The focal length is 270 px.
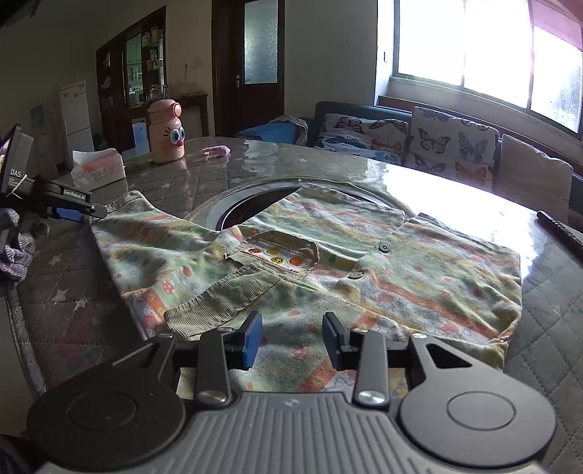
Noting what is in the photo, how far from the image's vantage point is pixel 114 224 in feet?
1.050

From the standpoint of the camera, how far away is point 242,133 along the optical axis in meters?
1.502

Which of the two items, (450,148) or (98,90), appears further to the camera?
(98,90)

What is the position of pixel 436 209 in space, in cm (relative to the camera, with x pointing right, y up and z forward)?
(23.1, 6.8, 38.4)

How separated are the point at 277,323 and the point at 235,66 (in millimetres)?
3038

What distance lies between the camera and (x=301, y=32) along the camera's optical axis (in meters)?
1.660

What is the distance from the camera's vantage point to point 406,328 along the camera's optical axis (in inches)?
7.11

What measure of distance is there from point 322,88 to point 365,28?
0.627m

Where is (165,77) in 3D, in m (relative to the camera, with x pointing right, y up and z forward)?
(-1.527, 2.122, 2.527)

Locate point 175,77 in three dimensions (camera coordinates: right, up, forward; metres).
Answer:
(-1.347, 2.041, 2.466)

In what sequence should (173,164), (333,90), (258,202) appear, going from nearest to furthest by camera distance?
(258,202), (173,164), (333,90)

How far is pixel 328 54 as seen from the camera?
1.689 meters

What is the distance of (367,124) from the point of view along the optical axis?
5.424 feet

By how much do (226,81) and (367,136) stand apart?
174.9cm

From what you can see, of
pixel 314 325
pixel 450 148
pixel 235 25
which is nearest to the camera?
pixel 314 325

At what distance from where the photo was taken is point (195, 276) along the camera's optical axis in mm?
241

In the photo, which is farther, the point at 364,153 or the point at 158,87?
the point at 158,87

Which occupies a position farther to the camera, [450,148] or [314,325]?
[450,148]

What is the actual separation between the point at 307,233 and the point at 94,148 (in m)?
5.060

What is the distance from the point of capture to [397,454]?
0.121 feet

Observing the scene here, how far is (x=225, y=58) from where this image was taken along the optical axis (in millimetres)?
2250

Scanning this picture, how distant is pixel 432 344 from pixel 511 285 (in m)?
0.235

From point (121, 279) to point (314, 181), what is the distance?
352 mm
